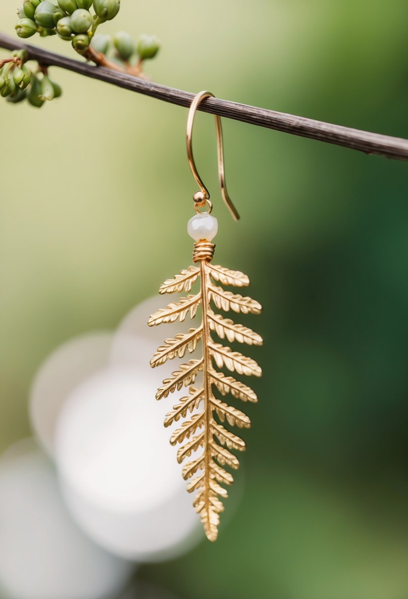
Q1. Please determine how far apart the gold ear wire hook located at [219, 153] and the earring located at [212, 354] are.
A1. 3.3 cm

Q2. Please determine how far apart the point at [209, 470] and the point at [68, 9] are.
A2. 6.7 cm

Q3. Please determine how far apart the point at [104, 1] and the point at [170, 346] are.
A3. 4.9 cm

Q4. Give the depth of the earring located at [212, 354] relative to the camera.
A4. 9.1 cm

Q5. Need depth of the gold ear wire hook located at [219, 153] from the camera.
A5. 10.6 cm

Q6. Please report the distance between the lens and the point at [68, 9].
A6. 9.6 cm

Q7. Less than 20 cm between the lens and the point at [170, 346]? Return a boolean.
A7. true

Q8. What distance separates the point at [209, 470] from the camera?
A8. 9.1 cm

